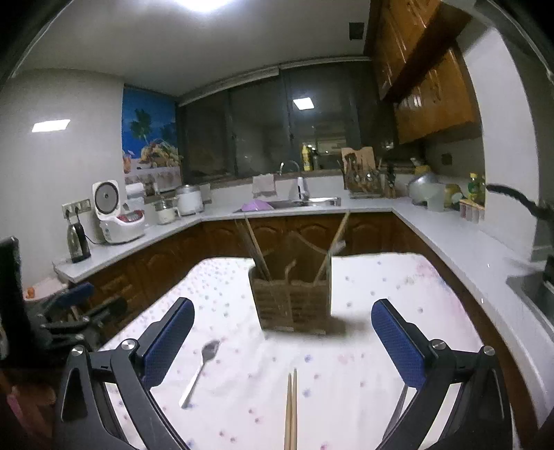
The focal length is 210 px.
point column 245, row 329 depth from viewpoint: 41.5 centimeters
point column 208, row 115 to point column 118, row 276 straight line: 201.1 centimeters
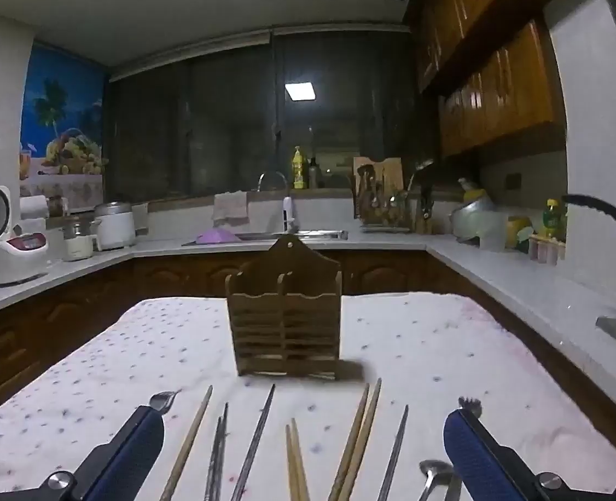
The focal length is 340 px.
point column 395, row 321 depth from viewpoint: 61.4 centimeters
point column 79, row 442 to point column 82, row 418 straight line: 5.0 centimeters
